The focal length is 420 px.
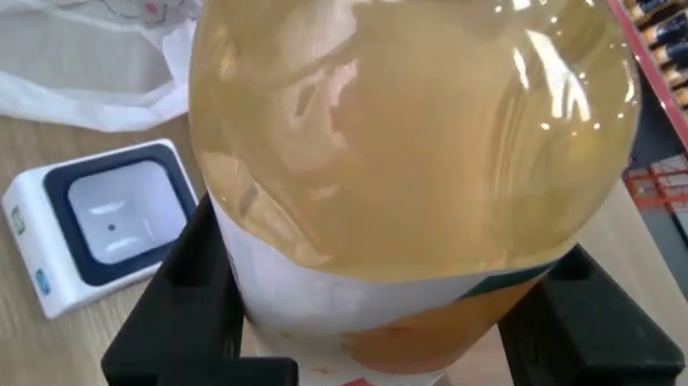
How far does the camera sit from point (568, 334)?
2.80 inches

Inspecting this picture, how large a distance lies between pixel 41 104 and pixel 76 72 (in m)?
0.108

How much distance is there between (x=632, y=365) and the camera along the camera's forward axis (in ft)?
0.219

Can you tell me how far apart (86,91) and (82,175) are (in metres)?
0.115

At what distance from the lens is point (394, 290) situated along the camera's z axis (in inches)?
2.48

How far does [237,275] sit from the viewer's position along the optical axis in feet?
0.260

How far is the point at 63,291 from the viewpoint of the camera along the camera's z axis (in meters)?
0.250

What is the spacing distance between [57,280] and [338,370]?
24.0 cm

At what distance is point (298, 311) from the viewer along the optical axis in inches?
2.91

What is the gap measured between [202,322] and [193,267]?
0.015 metres

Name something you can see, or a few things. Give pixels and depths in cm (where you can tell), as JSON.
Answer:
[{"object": "bottle", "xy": [413, 132]}, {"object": "scanner", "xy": [108, 219], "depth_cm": 27.6}, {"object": "bag", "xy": [56, 31], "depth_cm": 34.4}]

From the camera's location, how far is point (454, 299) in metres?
0.068

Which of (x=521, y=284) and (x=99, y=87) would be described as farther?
(x=99, y=87)

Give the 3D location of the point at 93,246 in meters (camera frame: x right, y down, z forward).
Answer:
(-0.166, 0.035, 0.265)

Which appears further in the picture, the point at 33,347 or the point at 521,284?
the point at 33,347

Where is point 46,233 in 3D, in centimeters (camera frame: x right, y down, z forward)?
(-19.0, 2.6, 25.4)

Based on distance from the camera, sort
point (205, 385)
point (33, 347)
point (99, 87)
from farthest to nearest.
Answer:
1. point (99, 87)
2. point (33, 347)
3. point (205, 385)

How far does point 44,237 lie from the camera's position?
0.832 ft
